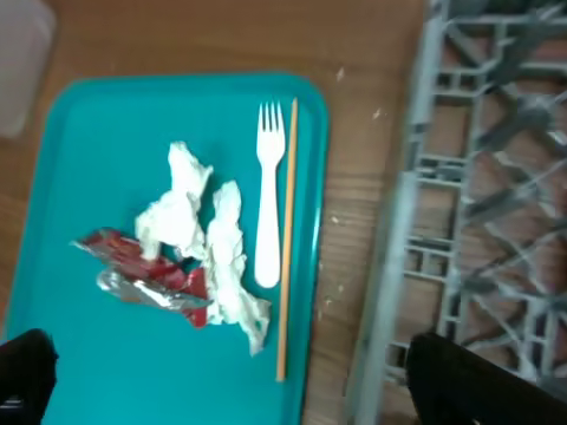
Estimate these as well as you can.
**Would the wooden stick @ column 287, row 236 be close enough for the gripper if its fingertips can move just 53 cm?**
Yes.

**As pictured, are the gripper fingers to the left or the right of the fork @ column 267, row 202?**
Left.

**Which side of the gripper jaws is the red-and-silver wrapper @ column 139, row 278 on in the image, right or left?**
Left.

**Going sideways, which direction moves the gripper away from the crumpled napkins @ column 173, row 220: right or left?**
Right.

